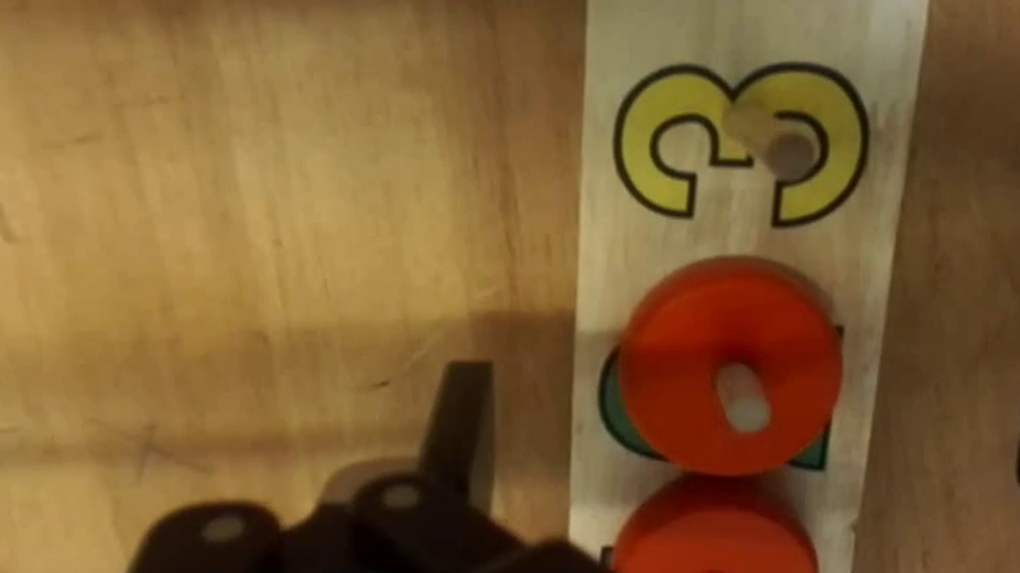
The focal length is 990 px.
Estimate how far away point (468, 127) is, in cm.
17.1
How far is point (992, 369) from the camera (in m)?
0.186
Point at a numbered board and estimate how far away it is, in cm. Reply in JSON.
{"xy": [746, 12], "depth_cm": 16.6}
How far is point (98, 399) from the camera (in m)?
0.186
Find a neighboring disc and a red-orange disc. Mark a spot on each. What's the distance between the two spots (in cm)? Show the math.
Neighboring disc: pixel (713, 537), depth ≈ 17.5 cm
Red-orange disc: pixel (716, 346), depth ≈ 16.9 cm
Gap across the image ≈ 3.4 cm
Depth gap = 17.5 − 16.9 = 0.6 cm
Total distance = √(gap across the image² + depth gap²) = √(3.4² + 0.6²) = 3.5 cm
